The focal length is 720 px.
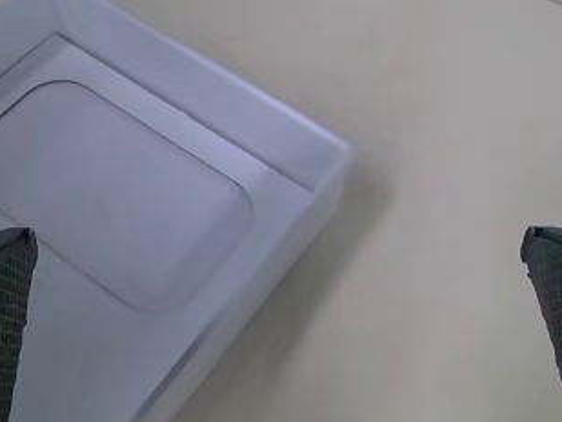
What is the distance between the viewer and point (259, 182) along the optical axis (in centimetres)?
18.8

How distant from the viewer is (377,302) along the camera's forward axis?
177 millimetres

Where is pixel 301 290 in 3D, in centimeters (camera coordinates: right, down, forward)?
(0.5, 1.9, 17.6)

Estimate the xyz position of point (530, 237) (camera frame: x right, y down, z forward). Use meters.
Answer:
(0.035, 0.004, 0.105)

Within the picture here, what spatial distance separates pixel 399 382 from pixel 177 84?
0.097 metres

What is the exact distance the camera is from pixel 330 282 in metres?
0.179

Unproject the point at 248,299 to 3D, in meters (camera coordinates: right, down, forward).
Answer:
(-0.007, 0.020, 0.160)

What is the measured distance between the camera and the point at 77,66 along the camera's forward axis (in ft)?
0.690

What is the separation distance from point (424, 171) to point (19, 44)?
12.3 centimetres

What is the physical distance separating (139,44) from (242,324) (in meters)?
0.084

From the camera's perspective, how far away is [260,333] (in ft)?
0.554

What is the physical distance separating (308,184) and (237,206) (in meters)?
0.019

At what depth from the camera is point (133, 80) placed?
0.681 ft

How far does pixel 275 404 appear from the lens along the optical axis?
0.161 metres

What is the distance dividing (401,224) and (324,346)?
0.132ft

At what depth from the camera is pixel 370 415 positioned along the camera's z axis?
0.531 ft

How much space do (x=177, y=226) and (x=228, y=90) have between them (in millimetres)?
38

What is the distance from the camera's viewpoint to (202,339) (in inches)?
5.77
